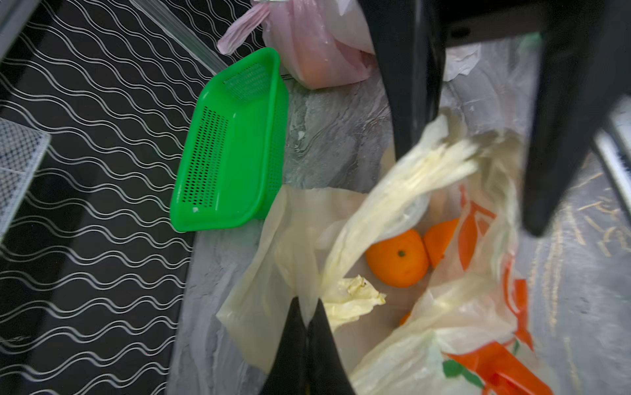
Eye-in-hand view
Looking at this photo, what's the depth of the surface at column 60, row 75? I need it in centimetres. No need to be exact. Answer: 43cm
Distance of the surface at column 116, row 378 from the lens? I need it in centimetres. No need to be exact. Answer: 43cm
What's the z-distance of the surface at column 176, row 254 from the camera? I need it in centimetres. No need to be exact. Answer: 56cm
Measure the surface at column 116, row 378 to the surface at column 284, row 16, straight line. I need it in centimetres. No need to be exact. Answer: 72cm
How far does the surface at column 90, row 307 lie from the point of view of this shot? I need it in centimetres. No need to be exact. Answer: 41cm
